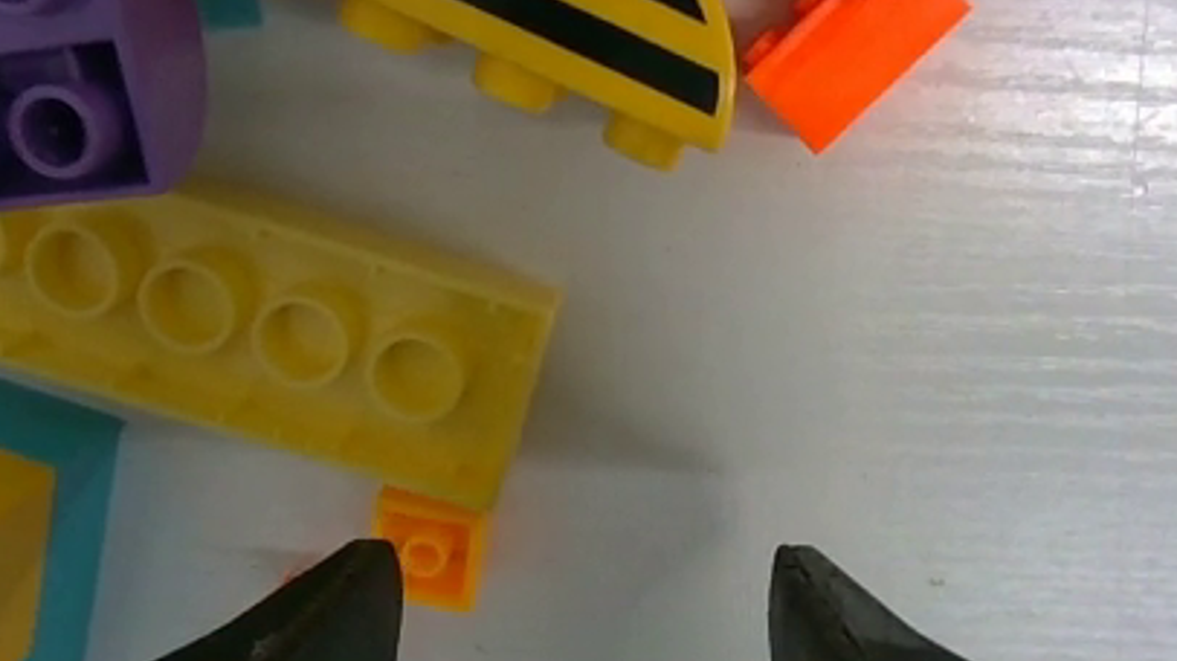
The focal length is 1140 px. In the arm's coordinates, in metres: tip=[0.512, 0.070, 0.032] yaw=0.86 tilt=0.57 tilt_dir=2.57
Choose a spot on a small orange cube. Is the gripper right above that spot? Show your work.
Small orange cube: pixel (436, 540)
Spot straight below the gripper: (596, 506)
Offset right in the picture ≈ -0.022 m
Offset up in the picture ≈ -0.003 m
Picture right, in the arm's axes = (cos(yaw), sin(yaw)) = (cos(0.86), sin(0.86)) = (0.652, 0.758)
Picture up, in the arm's axes = (-sin(yaw), cos(yaw)) = (-0.758, 0.652)
Move = offset right · picture right + offset up · picture up = -0.022 · (0.652, 0.758) + (-0.003) · (-0.758, 0.652) = (-0.012, -0.019) m
Goal = tip + move = (0.512, 0.070) + (-0.012, -0.019) = (0.500, 0.051) m
Length of the move = √((-0.012)² + (-0.019)²) = 0.022 m
Lined up (within 0.02 m)? 0.022 ≥ 0.02, so no
